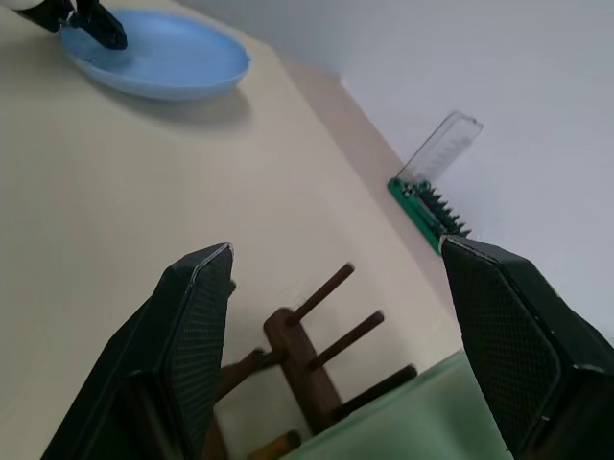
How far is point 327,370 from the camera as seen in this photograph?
0.305 metres

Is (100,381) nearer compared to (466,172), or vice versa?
(100,381)

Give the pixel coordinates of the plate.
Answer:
[163, 57]

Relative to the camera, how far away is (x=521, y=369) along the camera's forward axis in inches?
2.59

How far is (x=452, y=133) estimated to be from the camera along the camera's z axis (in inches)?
26.29

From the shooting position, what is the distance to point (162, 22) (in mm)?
463

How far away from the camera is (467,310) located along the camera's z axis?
8.7 centimetres

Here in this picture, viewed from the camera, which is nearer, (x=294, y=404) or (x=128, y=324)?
(x=128, y=324)

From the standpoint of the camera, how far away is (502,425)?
7.3cm

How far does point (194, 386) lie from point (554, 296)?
67mm

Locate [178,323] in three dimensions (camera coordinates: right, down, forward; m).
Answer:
(-0.021, 0.016, 0.065)

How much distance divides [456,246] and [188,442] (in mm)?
73

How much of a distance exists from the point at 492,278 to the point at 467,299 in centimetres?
1.4

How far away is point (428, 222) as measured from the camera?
603 mm

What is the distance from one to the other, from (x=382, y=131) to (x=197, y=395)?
2.506 feet

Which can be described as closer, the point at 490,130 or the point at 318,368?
the point at 318,368

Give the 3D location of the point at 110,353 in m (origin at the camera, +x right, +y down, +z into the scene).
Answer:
(-0.031, 0.020, 0.061)

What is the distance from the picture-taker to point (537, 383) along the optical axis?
0.203 feet
